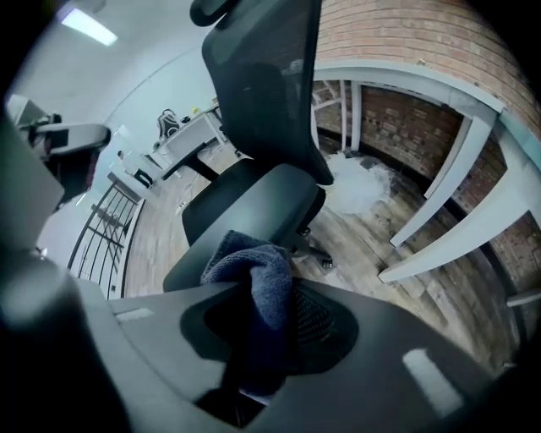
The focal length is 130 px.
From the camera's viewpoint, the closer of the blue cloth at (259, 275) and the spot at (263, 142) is the blue cloth at (259, 275).
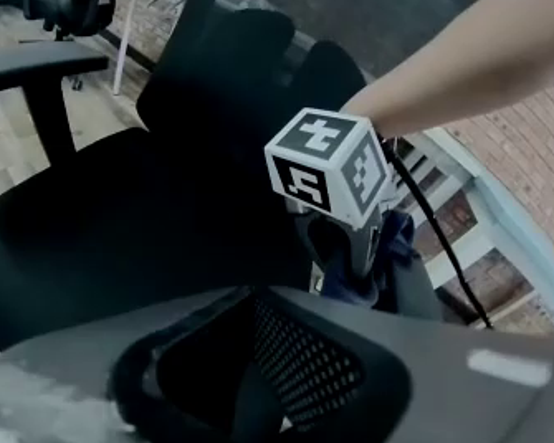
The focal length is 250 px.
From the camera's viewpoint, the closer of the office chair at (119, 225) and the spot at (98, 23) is the office chair at (119, 225).
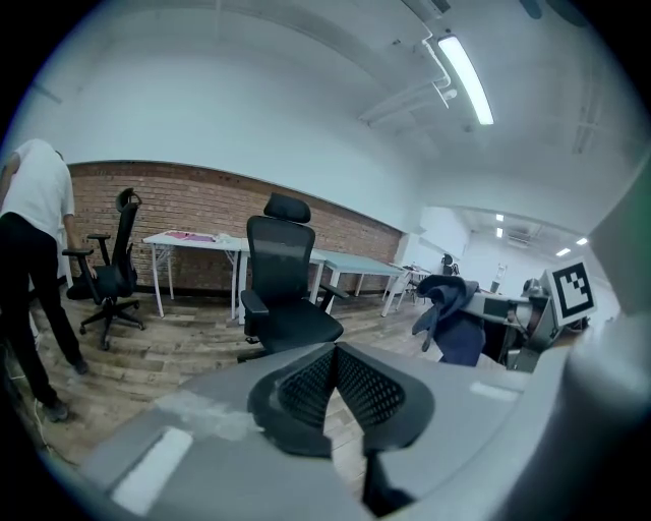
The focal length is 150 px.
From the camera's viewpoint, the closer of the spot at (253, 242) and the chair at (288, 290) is the spot at (253, 242).
